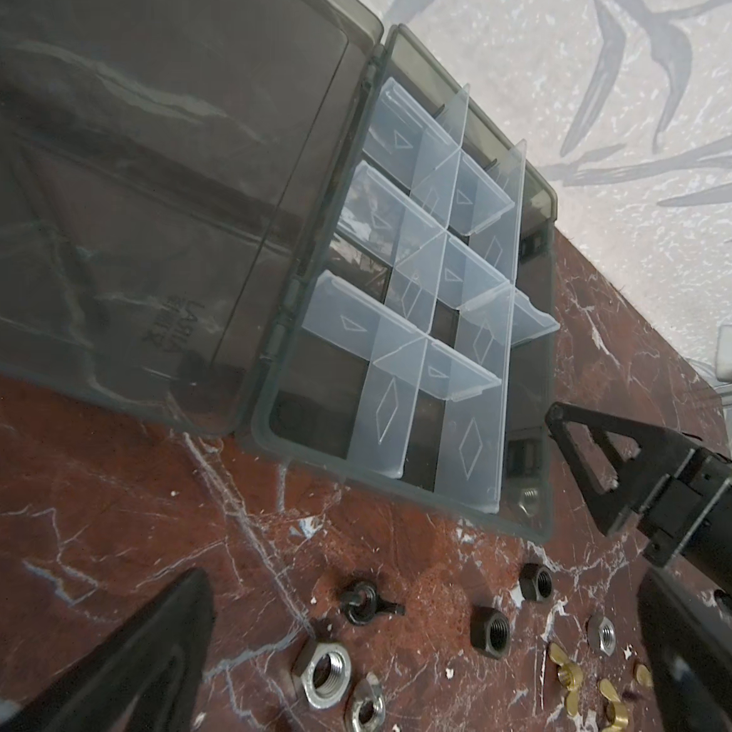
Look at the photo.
Wiping the photo from its left edge toward its right edge, which gets reached sooner, the black nut at (491, 626) or the silver nut at (325, 665)?
The silver nut
Of the silver nut at (325, 665) or the black nut at (491, 626), which one would someone be wrong to call the one on the left in this photo?
The black nut
Hit the dark grey plastic organiser case at (103, 156) sideways toward the farthest side edge of the frame. Which way is that, right or left?
Right
Moving the dark grey plastic organiser case at (103, 156) which way, left or right, would make it less off-centre in the picture?
Right
